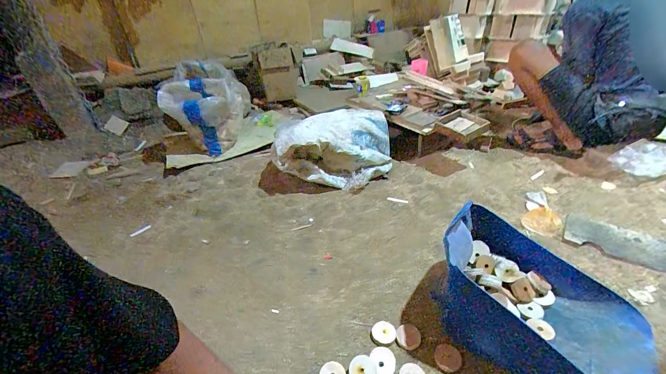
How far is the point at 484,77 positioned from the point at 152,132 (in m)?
1.783

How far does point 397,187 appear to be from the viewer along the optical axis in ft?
3.643

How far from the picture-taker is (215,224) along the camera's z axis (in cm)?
98.7

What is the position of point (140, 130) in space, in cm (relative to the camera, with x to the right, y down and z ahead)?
(-92.1, -27.1, 142.5)

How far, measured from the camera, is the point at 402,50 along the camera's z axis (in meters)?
2.389

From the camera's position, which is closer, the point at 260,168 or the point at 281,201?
the point at 281,201

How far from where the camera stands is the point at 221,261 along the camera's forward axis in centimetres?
83.7

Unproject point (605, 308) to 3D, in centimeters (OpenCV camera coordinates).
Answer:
(57.9, 25.8, 63.6)

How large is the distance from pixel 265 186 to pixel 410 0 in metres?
1.490

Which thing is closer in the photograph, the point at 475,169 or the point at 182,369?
the point at 182,369

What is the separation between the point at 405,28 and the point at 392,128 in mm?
1239

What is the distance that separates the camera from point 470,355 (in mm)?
564

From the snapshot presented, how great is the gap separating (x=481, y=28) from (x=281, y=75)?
1.269 meters

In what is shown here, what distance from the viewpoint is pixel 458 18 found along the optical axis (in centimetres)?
158.8

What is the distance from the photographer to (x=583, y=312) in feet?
2.109

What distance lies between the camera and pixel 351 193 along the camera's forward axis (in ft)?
3.601

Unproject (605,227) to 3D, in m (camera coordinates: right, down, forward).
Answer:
(0.798, 0.119, 0.874)

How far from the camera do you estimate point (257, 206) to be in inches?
40.55

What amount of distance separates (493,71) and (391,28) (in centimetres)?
84.9

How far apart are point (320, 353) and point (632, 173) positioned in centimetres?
122.2

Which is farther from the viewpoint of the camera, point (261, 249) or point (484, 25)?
point (484, 25)

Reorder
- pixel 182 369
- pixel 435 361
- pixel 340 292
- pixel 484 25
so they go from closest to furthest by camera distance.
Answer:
pixel 182 369 → pixel 435 361 → pixel 340 292 → pixel 484 25

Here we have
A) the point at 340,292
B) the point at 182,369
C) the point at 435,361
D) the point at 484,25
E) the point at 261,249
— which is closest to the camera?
the point at 182,369
